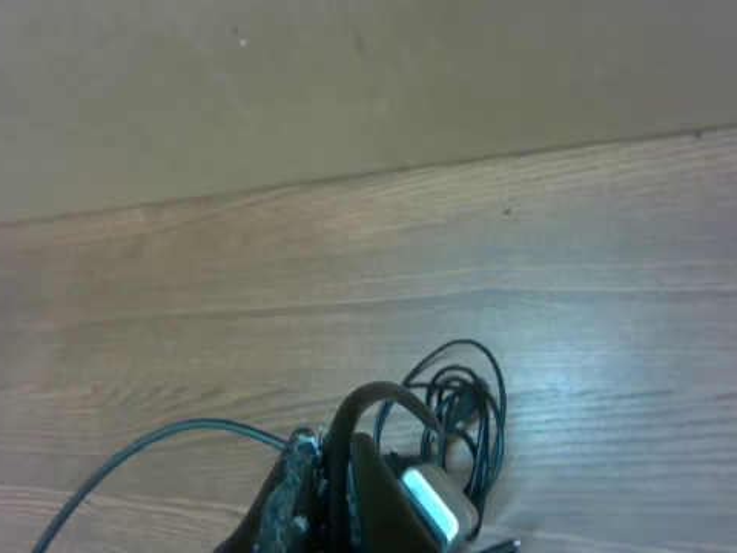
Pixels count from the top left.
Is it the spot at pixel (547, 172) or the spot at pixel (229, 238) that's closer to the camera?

the spot at pixel (547, 172)

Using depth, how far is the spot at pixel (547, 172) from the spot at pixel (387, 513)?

0.534 m

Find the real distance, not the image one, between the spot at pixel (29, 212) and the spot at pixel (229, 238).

0.361 m

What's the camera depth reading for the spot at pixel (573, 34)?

0.411 m

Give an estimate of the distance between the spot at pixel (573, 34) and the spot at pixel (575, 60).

0.030 m

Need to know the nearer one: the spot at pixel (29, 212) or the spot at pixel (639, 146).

the spot at pixel (639, 146)

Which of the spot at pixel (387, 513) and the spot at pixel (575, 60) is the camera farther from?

the spot at pixel (575, 60)

